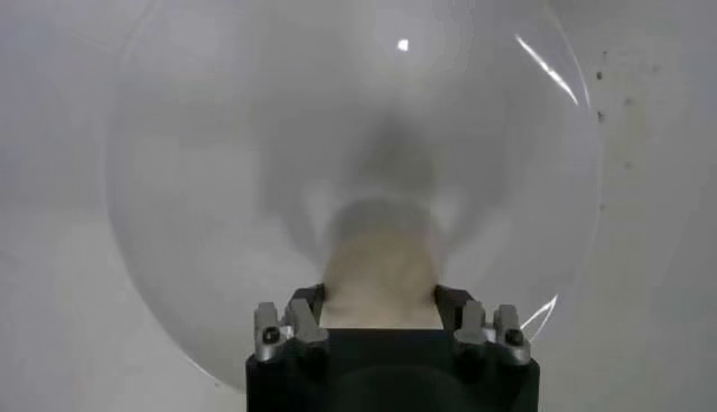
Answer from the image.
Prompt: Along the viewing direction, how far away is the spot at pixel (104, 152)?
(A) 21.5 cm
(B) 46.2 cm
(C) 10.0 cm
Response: A

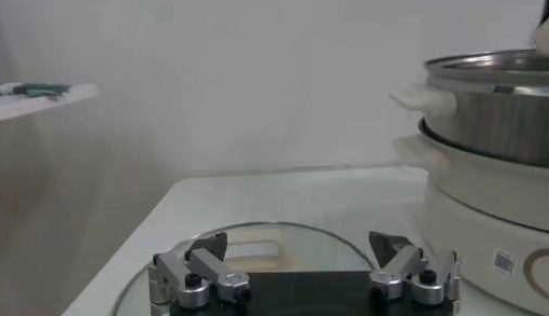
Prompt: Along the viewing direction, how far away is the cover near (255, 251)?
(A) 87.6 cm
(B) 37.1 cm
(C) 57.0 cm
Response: B

